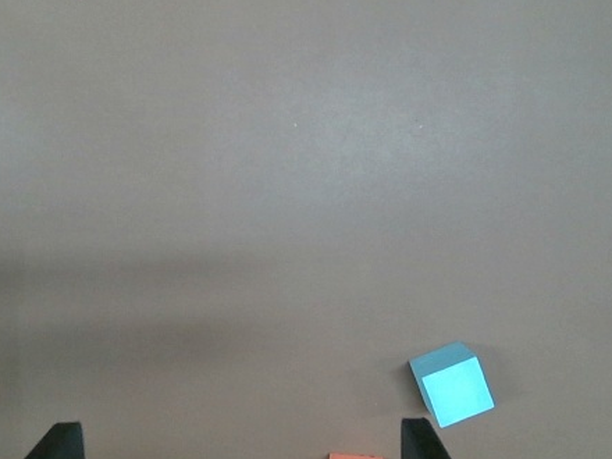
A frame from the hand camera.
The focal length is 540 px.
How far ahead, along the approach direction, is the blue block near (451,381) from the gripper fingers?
37.9 cm from the fingertips.
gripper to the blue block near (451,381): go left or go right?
Right!
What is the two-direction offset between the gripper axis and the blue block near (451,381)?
It's 19.3 cm right and 14.3 cm down.
